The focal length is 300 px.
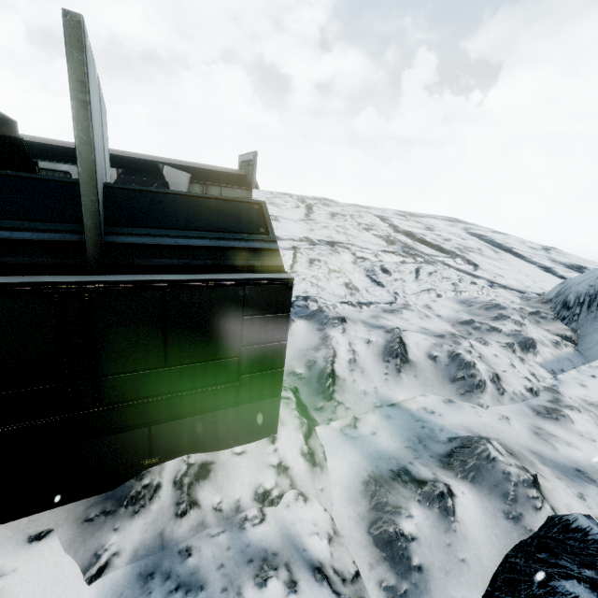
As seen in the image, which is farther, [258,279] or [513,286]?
[513,286]

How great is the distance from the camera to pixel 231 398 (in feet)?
13.6

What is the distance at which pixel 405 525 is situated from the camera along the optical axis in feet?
12.8

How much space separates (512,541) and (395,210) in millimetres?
40704

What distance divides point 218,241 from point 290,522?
373cm

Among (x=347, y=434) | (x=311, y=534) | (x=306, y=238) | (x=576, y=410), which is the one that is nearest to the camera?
(x=311, y=534)

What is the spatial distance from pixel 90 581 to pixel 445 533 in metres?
4.10

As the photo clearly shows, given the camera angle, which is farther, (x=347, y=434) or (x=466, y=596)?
(x=347, y=434)

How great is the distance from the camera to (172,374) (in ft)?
11.9

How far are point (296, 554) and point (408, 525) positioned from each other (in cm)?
153

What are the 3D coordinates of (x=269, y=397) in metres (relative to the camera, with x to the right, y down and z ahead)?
(-0.44, 1.47, 4.46)

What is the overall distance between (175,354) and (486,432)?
603 centimetres

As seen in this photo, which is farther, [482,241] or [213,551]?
[482,241]

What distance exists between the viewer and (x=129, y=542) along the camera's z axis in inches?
133

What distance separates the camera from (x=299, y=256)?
14367 mm

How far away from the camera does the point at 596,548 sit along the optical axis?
338 cm

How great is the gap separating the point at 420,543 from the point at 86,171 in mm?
5652

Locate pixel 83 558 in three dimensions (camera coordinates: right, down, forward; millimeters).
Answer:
(-2331, 2807, 3236)

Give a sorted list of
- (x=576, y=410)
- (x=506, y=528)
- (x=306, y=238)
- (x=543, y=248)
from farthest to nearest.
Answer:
(x=543, y=248) → (x=306, y=238) → (x=576, y=410) → (x=506, y=528)

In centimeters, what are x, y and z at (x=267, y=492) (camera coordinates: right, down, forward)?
(-42, 261, 402)

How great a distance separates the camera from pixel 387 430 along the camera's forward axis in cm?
566

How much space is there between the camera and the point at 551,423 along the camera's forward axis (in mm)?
6398

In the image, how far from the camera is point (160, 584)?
306 cm
